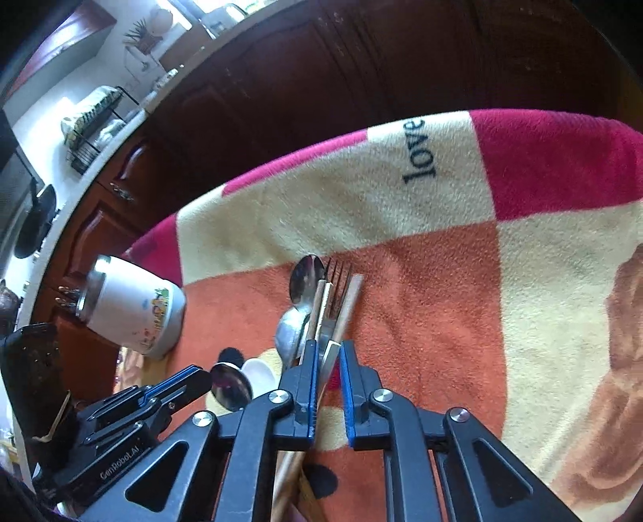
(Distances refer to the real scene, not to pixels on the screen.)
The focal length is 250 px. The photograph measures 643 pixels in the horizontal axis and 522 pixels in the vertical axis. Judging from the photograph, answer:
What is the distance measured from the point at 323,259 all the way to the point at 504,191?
0.481 feet

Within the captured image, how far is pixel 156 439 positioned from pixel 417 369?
159 millimetres

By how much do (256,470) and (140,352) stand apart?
0.29 meters

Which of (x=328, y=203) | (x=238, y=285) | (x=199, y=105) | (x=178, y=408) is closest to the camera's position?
(x=178, y=408)

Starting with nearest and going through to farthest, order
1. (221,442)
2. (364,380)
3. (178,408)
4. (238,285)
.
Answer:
(221,442)
(364,380)
(178,408)
(238,285)

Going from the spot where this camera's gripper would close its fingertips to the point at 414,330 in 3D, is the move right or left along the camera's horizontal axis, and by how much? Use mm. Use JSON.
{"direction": "right", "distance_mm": 56}

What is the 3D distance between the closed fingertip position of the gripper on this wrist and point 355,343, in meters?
0.04

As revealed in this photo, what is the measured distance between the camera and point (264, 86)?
0.62 meters

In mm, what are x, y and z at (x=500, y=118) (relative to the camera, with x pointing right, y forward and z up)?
(133, 117, 125)

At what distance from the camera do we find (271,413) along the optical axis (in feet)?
0.23

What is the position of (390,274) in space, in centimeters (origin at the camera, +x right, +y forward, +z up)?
(4.6, 16.5, 0.8)

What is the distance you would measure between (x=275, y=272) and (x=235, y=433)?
160 mm

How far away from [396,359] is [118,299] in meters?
0.27

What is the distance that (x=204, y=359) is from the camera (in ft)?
0.73

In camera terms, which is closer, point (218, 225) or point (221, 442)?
point (221, 442)

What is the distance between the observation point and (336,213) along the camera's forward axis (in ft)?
0.61

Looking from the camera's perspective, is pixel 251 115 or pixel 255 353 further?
pixel 251 115

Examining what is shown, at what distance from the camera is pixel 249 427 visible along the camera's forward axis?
0.208ft

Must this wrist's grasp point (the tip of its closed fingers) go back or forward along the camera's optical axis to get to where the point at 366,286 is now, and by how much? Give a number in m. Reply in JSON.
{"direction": "forward", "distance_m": 0.045}

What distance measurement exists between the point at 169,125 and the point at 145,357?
3.231 ft

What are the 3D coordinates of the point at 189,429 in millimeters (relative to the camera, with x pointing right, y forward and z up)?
(-41, 59, -44)

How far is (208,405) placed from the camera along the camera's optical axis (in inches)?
7.75

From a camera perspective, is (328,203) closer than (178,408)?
No

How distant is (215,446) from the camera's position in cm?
6.0

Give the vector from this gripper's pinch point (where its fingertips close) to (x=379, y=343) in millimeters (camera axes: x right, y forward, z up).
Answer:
(35, 26, -1)

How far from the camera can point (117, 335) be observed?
0.675 ft

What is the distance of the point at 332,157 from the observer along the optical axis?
0.18 meters
